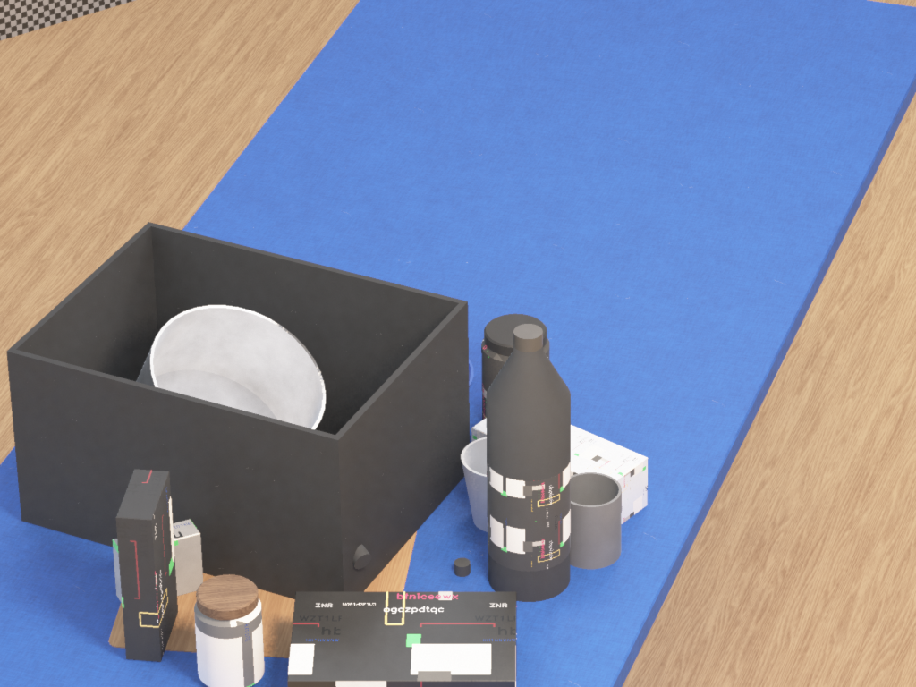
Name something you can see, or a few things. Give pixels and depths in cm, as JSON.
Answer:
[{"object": "bottle", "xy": [529, 473], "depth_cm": 405.2}, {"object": "cap", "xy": [462, 567], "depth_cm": 417.3}]

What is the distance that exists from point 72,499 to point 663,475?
2.148 ft

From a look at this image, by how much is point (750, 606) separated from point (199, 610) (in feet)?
6.19

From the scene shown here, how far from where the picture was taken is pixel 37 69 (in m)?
7.16

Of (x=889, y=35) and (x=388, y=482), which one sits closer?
(x=388, y=482)

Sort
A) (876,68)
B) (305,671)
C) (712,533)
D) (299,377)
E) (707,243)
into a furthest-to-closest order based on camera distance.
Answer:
(712,533)
(876,68)
(707,243)
(299,377)
(305,671)

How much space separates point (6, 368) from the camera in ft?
20.68

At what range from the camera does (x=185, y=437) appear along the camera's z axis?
4.10 m

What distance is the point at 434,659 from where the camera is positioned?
3.95 m

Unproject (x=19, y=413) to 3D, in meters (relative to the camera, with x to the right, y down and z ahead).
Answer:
(-0.472, 0.075, 4.198)

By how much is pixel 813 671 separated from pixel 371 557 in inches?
62.00

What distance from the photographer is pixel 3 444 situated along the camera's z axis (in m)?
6.12

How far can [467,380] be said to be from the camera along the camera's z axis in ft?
14.05

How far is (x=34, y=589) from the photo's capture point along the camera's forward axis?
4.17 m

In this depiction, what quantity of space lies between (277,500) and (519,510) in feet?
0.83

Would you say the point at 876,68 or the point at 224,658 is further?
the point at 876,68

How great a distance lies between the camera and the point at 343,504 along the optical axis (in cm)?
405.5

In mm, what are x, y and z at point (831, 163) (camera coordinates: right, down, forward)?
(471, -227, 4925)
